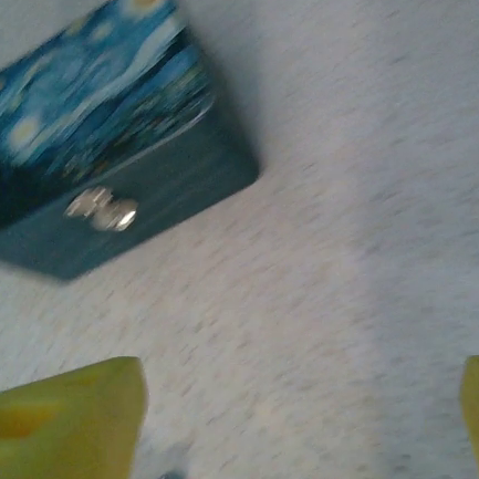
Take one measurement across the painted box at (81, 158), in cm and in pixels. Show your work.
Actual size ≈ 14.2 cm
Edge pixels: (26, 55), (130, 248)
Size in pixels = √((130 − 26)² + (248 − 55)²) = 219 px
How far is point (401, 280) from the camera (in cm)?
22.6
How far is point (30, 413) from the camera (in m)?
0.07
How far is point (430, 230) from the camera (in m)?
0.23
